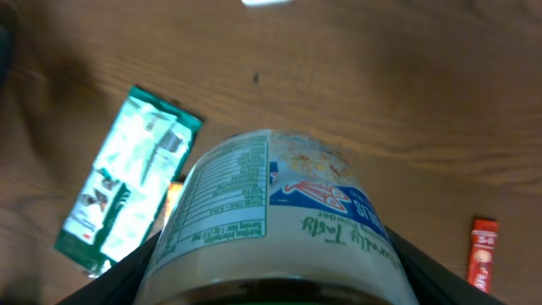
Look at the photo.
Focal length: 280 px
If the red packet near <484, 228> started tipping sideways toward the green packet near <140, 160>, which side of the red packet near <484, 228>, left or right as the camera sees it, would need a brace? left
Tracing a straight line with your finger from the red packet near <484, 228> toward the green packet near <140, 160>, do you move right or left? left
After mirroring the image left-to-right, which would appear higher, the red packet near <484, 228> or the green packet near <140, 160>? the green packet
